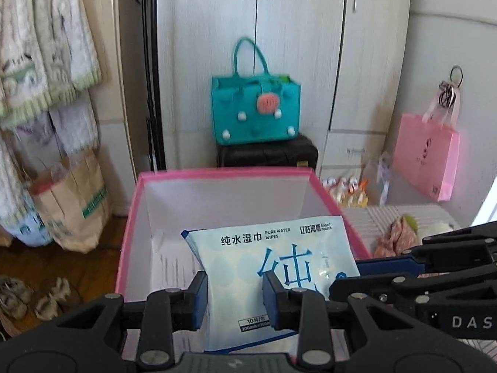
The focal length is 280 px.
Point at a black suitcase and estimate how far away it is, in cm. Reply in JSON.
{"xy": [267, 154], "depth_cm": 90.6}
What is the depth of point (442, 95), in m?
0.727
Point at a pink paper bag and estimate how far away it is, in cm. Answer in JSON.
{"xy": [426, 156], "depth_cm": 83.9}
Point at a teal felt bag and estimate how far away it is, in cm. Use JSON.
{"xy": [256, 108], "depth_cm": 83.7}
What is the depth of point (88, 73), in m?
0.782
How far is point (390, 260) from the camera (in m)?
0.172
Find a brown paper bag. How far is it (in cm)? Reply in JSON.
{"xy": [75, 208], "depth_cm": 90.4}
